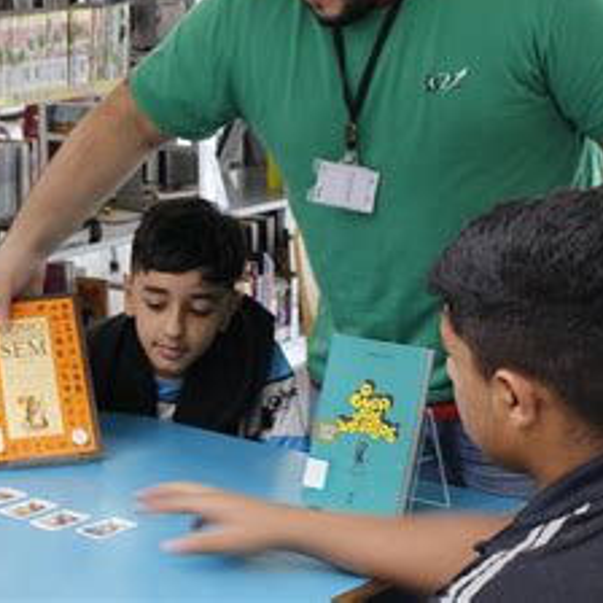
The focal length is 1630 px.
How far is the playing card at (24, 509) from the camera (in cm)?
247.0
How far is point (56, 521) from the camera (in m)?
2.414
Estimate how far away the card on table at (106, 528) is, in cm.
237.5
